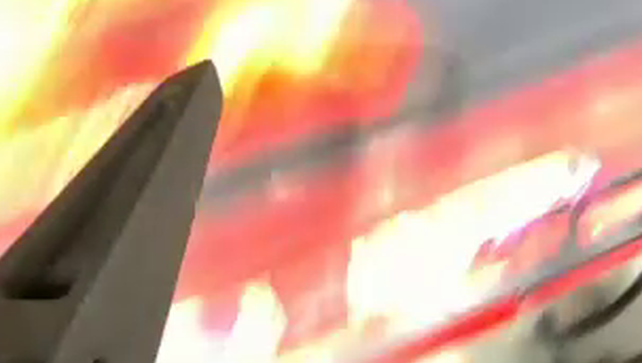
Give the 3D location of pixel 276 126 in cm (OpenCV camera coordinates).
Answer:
(-1.2, -1.6, 21.3)

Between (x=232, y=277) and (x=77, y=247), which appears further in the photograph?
(x=232, y=277)

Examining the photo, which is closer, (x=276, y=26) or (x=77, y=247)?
(x=77, y=247)

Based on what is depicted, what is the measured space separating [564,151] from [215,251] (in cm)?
11.4

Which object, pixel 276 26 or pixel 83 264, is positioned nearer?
pixel 83 264

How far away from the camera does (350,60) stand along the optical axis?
20.8 cm

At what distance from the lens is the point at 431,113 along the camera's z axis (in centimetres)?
21.4

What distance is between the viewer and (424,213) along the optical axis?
223 mm

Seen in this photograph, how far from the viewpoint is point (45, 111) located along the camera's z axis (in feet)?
0.652

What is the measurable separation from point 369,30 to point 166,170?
11.4 centimetres

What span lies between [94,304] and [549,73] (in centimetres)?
16.7

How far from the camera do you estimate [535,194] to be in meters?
0.230

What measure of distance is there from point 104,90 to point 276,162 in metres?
0.051

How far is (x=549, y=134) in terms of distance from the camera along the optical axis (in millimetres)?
216

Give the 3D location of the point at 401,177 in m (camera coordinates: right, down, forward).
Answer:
(0.025, -0.001, 0.212)

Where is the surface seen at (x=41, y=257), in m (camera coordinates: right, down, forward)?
(-0.033, 0.009, 0.092)

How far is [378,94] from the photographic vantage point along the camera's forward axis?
0.215m

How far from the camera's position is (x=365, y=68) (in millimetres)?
211

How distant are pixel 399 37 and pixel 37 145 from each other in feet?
0.352

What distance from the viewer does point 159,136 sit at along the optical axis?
0.364ft

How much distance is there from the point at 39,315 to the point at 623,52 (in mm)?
191
